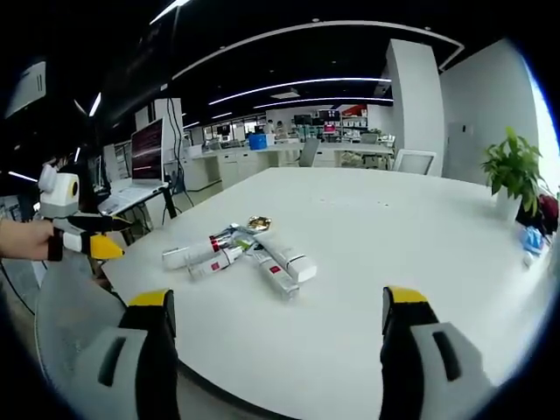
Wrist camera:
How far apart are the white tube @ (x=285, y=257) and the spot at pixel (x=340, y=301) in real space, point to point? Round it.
12 centimetres

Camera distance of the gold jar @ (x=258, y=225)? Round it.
50 centimetres

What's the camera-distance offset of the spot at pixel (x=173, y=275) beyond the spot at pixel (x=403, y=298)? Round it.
25 centimetres

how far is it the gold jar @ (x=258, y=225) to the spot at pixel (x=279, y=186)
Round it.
36 centimetres

